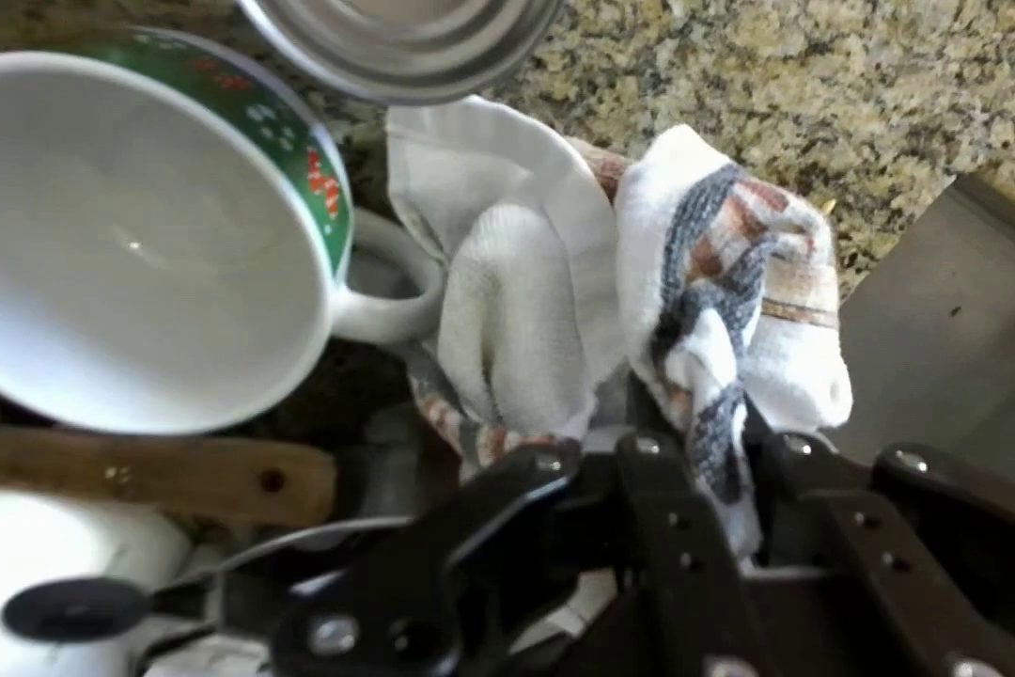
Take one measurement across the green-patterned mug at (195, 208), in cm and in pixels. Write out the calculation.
Physical size ~ 12.2 cm
Endpoints: (195, 37), (195, 432)
Size in pixels = 432 - 37 = 395 px
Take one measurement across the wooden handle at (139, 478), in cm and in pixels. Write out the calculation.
Physical size ~ 2.0 cm
Endpoints: (137, 503), (143, 437)
Size in pixels = sqrt((143 - 137)**2 + (503 - 437)**2) = 66 px
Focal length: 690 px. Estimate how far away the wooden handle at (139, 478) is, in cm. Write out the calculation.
Distance from the camera = focal length * physical size / size in pixels = 690 * 2.0 / 66 = 20.9 cm
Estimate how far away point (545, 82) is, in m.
0.265
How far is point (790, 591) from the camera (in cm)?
9.2
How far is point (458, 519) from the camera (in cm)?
10.4
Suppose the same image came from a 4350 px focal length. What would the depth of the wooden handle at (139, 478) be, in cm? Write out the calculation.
Distance from the camera = focal length * physical size / size in pixels = 4350 * 2.0 / 66 = 131.8 cm
